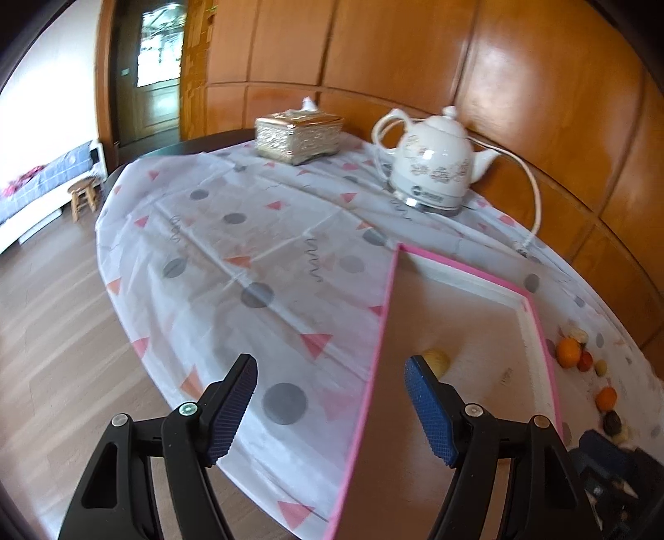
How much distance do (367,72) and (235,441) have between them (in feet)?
2.414

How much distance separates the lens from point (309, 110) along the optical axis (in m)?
0.459

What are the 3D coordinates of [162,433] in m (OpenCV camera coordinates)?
(-0.050, 0.043, 0.055)

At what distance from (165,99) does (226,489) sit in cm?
435.9

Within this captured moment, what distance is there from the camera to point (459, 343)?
0.714 feet

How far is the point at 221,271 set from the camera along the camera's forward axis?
236 millimetres

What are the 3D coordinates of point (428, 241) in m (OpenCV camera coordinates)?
(0.135, -0.066, 0.330)

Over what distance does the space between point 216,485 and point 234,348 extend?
0.360ft

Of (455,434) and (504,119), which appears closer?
(455,434)

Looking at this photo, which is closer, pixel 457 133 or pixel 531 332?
pixel 531 332

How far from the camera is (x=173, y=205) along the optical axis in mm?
313

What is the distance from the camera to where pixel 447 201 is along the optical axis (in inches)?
15.65

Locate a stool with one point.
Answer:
(83, 200)

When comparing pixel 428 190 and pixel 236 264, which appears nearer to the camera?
pixel 236 264

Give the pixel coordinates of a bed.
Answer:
(37, 195)

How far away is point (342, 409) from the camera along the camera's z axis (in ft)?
0.538

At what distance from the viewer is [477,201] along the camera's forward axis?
45.1 centimetres

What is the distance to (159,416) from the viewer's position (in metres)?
0.156

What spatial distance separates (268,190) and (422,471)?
40.3 cm
